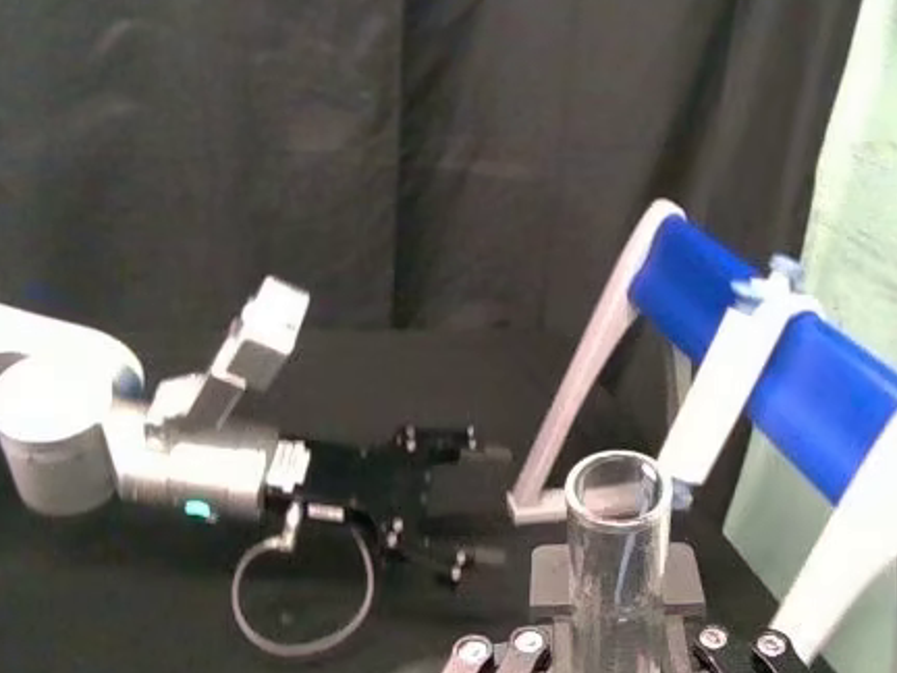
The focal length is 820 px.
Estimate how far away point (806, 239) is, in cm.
100.2
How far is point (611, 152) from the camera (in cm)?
93.3
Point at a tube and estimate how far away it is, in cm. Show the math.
Position in the image: (619, 495)
Endpoints: (572, 594), (661, 594)
Size in pixels = 661 − 572 = 89 px
Actual size ≈ 1.8 cm
Depth = focal length × actual size / size in pixels = 820 × 1.8 / 89 = 16.6 cm
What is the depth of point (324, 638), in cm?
52.9
